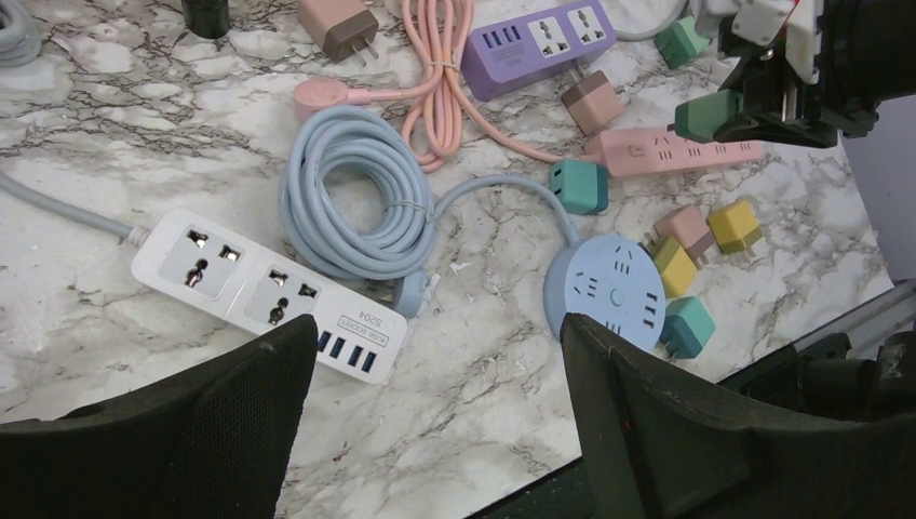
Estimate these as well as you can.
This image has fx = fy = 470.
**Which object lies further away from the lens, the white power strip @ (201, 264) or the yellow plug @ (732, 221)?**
the yellow plug

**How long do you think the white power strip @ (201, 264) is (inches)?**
approx. 6.2 inches

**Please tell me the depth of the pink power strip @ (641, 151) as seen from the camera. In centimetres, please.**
approx. 42.9 centimetres

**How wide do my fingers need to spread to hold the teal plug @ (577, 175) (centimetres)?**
approx. 5.1 centimetres

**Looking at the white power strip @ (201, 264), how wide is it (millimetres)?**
approx. 47 millimetres

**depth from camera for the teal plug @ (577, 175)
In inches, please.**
approx. 15.7 inches

